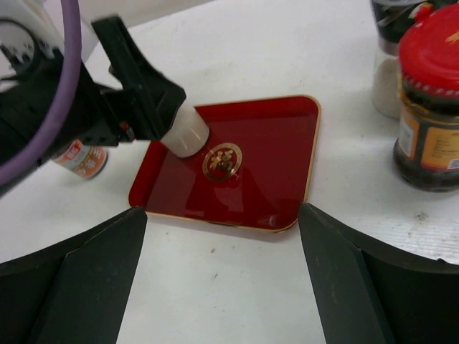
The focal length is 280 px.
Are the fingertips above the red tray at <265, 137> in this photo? No.
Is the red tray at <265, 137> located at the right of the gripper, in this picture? yes
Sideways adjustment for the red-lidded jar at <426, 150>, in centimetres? 14.3 centimetres to the right.
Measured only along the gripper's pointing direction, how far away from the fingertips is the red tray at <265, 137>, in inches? 6.9 inches.
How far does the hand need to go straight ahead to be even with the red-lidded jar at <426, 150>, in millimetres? Looks like 57 millimetres.
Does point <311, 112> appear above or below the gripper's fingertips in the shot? Point <311, 112> appears above the gripper's fingertips in the shot.
